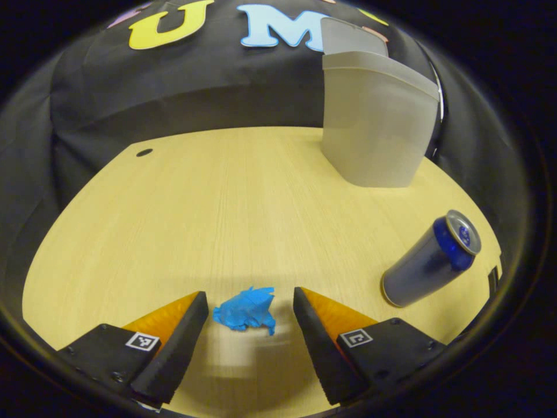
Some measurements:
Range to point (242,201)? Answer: 0.282m from the camera.
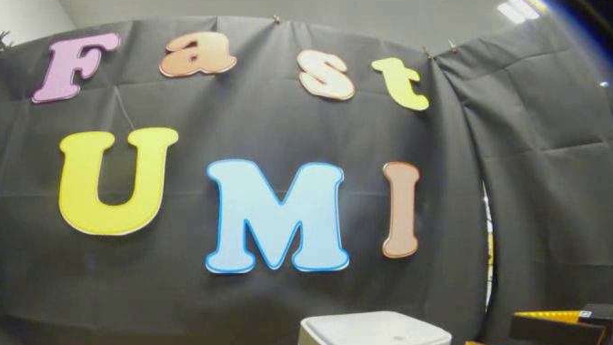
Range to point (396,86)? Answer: 0.699m from the camera.
